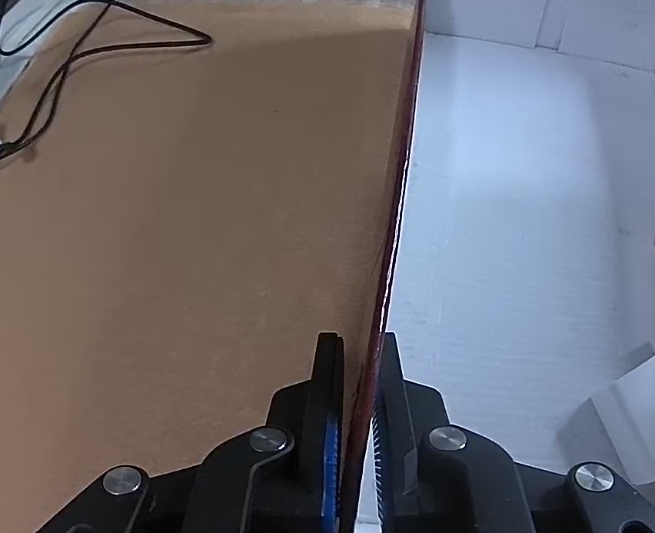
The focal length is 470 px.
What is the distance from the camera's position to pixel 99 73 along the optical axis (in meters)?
0.30

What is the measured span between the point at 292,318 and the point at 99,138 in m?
0.18

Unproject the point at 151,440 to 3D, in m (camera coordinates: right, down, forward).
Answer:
(-0.076, 0.075, 0.184)

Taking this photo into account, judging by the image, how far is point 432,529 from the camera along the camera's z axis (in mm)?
69

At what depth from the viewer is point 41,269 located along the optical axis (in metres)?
0.23

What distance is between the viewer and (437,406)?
90mm

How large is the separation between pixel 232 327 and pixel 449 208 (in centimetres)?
11.8

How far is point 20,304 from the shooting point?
0.715ft

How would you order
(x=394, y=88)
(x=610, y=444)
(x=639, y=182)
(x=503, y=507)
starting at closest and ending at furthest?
(x=503, y=507) < (x=610, y=444) < (x=639, y=182) < (x=394, y=88)

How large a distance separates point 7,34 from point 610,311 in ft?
1.65

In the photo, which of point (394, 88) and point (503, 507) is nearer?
point (503, 507)

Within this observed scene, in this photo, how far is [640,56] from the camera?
26.3 centimetres

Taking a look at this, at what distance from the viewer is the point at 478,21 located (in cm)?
27.8

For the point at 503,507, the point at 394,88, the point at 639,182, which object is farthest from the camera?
the point at 394,88

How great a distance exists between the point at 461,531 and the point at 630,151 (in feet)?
0.86

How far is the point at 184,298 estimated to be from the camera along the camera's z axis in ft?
0.70

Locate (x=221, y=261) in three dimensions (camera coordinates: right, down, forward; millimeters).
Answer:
(-51, -2, 223)

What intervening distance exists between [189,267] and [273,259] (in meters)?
0.04

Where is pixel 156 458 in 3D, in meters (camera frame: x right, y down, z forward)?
(-0.073, 0.082, 0.181)

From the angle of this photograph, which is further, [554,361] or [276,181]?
[276,181]

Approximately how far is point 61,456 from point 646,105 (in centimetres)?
39.8

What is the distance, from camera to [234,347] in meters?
0.20

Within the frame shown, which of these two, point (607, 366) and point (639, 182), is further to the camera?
point (639, 182)
